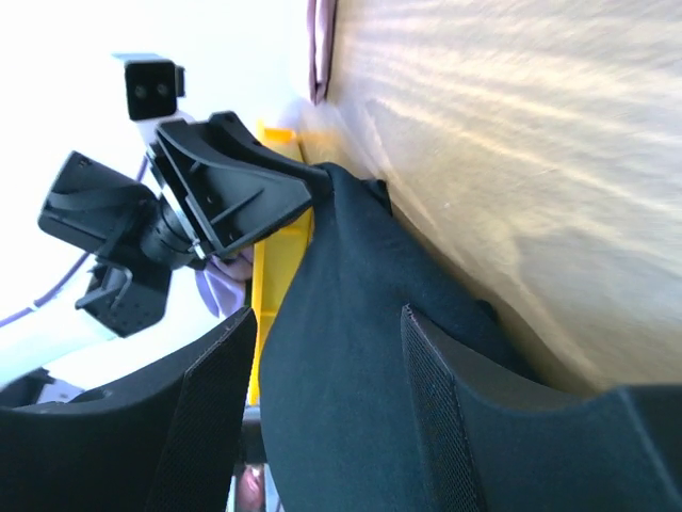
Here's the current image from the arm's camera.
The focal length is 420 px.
Measured point to point, the surface at <646, 96> and the surface at <86, 18> are 686 mm apart.
The Euclidean distance from the surface at <350, 424> to the surface at <295, 351> measures 94 mm.
The depth of the surface at <350, 424> is 199 mm.
When the surface at <14, 172> and the surface at <557, 333> are compared by distance to the camera, the closer is the surface at <557, 333>.
